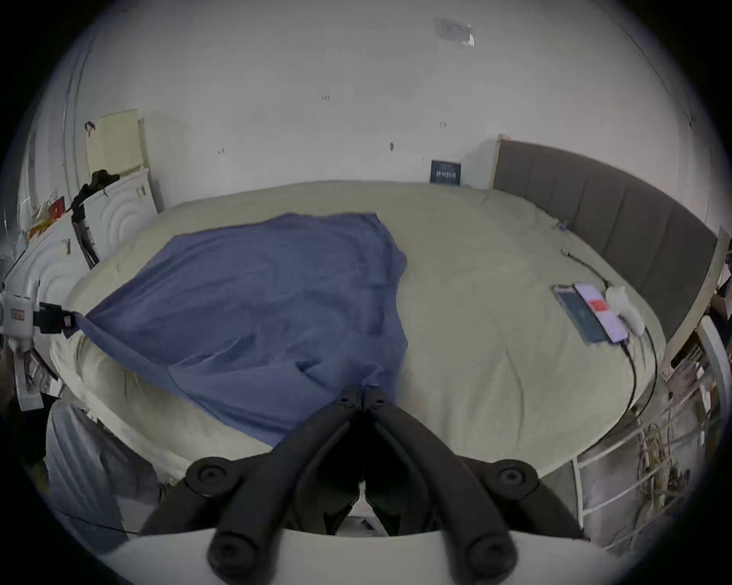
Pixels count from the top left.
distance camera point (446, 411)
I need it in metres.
0.176

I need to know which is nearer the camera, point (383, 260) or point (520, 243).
point (383, 260)

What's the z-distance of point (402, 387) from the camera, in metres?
0.198

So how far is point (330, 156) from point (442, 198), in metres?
0.663

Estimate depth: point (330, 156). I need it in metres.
0.986

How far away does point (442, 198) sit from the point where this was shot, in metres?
0.693

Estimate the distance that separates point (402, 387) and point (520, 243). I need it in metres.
0.465

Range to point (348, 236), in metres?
0.394

